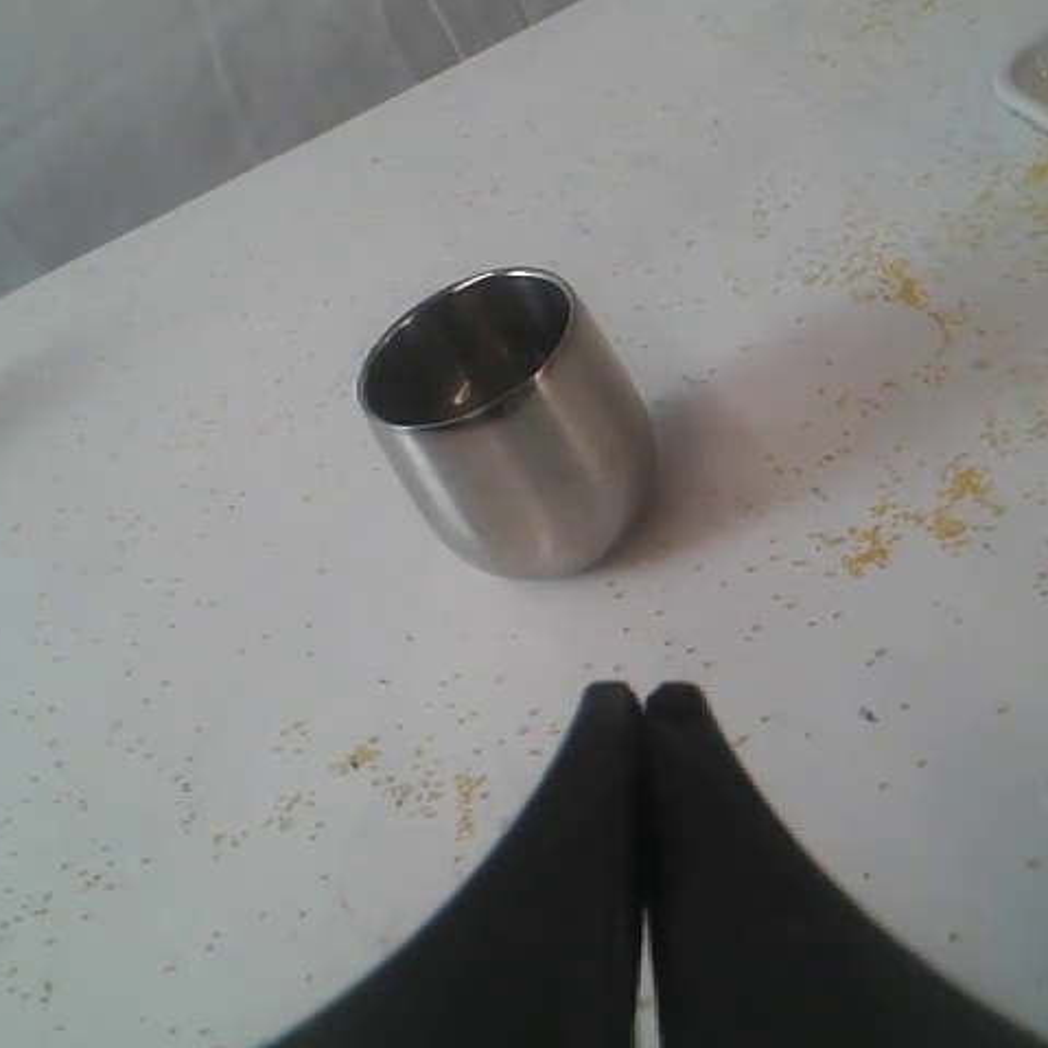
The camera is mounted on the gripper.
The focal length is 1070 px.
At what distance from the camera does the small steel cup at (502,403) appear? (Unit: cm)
27.6cm
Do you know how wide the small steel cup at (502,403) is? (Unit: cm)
7.0cm
